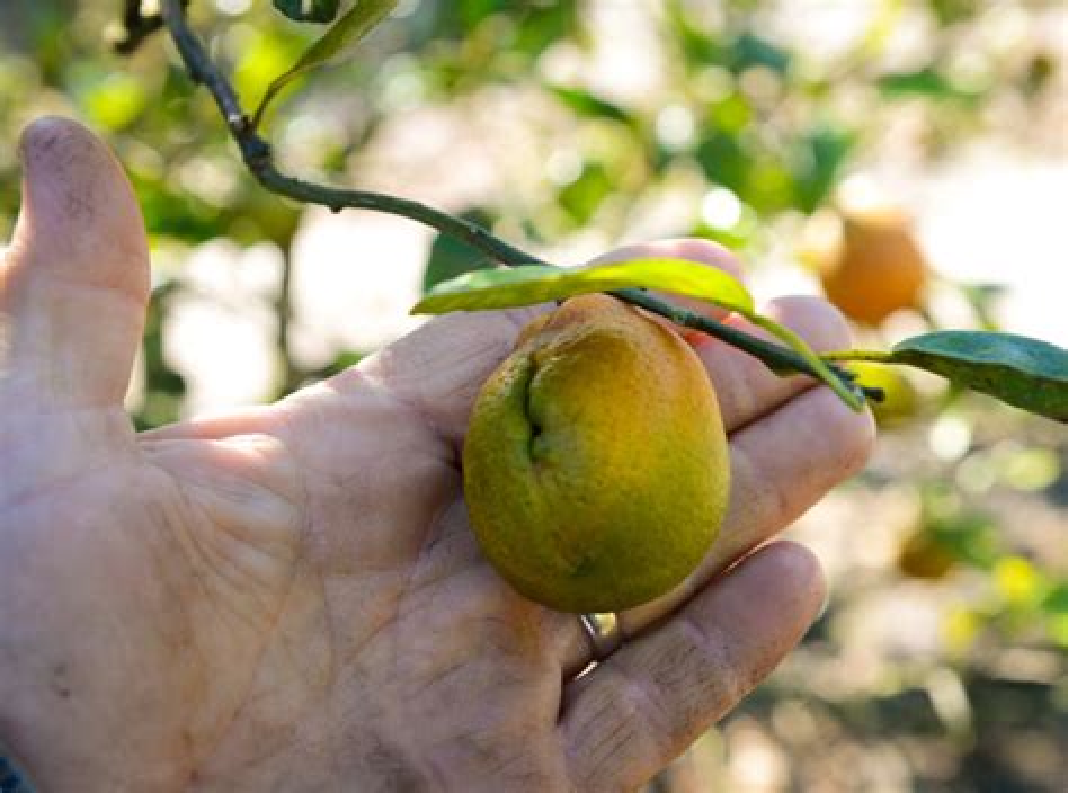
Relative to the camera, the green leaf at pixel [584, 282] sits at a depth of 39 centimeters.
